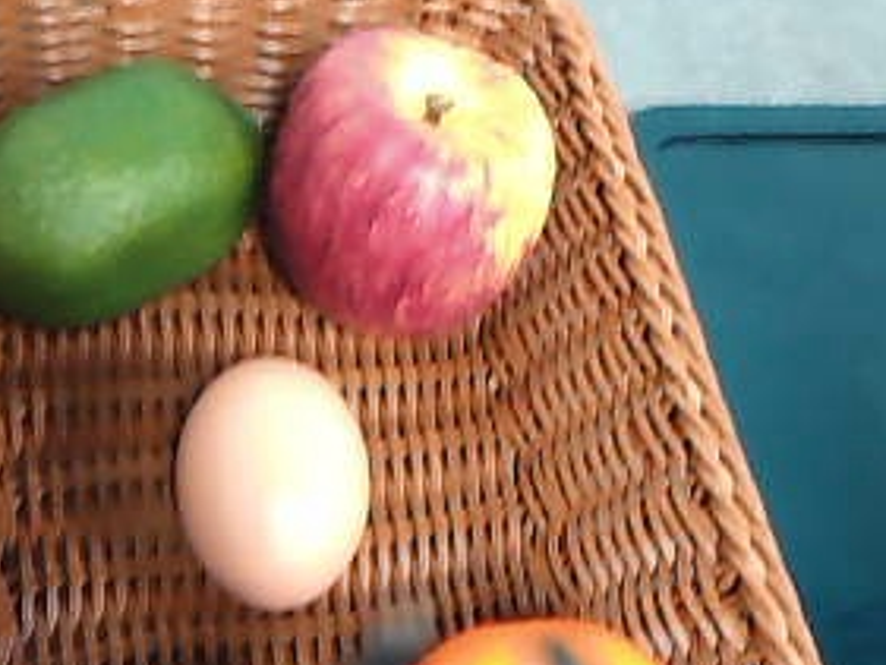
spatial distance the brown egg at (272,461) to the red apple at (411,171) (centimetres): 7.4
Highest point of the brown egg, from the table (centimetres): 5.0
